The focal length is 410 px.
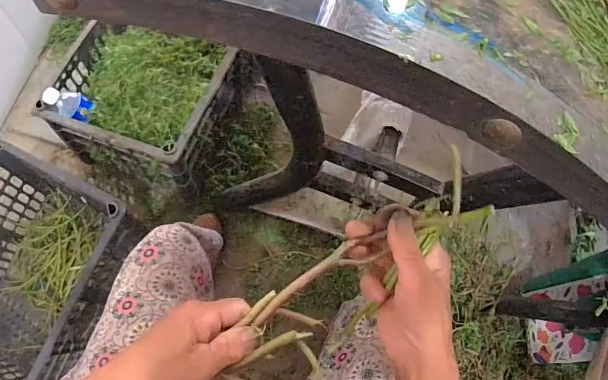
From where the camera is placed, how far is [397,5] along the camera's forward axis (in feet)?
0.847

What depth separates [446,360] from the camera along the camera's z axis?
0.883ft

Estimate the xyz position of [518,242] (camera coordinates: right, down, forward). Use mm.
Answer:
(643, 115, 1077)

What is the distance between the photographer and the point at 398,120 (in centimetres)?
58.9

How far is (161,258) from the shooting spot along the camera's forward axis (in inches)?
17.39

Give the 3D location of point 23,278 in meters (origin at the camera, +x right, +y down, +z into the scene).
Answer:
(-0.678, 0.200, 0.809)

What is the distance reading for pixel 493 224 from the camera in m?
1.089

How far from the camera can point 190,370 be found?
0.243 m

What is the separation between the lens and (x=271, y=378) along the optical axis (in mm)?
861

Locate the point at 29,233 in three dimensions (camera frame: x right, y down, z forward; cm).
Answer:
(-66.8, 8.9, 83.8)

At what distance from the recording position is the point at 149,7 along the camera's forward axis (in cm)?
25.6

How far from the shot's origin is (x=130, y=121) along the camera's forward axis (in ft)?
2.406

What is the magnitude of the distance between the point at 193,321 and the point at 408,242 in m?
0.164
